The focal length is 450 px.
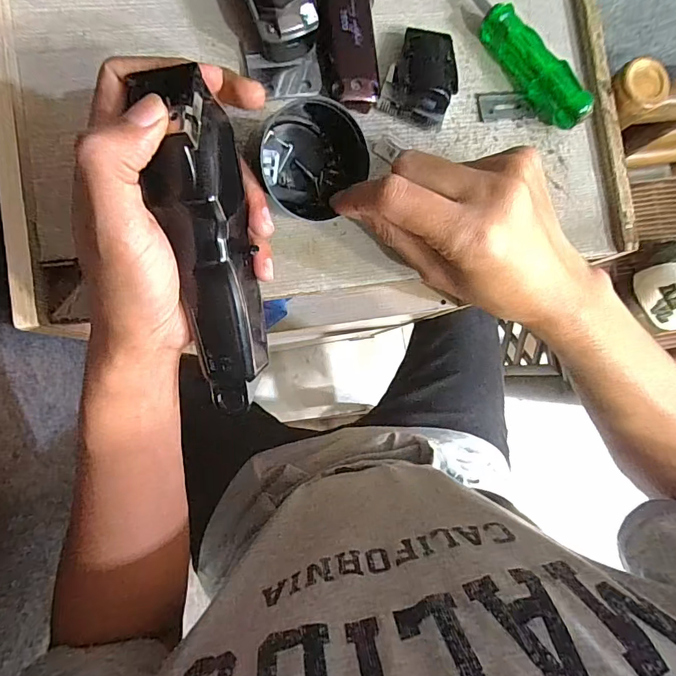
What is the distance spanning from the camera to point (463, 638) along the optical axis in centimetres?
22.5

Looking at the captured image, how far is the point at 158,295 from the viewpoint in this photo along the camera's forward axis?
209mm

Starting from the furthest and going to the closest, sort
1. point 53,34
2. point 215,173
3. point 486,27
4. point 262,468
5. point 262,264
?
point 262,468, point 486,27, point 53,34, point 262,264, point 215,173

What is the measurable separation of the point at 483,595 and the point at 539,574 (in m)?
0.040

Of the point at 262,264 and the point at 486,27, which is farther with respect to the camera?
the point at 486,27

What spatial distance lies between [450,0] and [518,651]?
15.50 inches

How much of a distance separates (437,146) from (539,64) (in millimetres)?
83

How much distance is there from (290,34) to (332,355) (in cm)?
93.4

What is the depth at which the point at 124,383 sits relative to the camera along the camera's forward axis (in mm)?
239

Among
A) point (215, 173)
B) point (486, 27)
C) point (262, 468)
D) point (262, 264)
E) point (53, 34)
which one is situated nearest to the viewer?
point (215, 173)

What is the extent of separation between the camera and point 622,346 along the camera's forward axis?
28.3 centimetres

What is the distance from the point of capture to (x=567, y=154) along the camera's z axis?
313mm

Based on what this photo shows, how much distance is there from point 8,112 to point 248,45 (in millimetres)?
147

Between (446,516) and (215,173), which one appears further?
(446,516)

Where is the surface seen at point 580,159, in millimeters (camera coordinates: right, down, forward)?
(170, -125, 313)

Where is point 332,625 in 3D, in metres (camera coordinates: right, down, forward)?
(-0.003, 0.163, 0.253)

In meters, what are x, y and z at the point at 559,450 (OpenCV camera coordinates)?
(0.313, 0.159, 0.631)

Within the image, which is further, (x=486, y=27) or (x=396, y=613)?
(x=486, y=27)

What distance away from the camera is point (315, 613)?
0.867ft

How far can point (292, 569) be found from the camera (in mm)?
318

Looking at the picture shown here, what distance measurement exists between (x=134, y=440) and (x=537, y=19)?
39.2 cm

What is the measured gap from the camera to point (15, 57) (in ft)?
0.867

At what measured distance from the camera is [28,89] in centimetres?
26.3
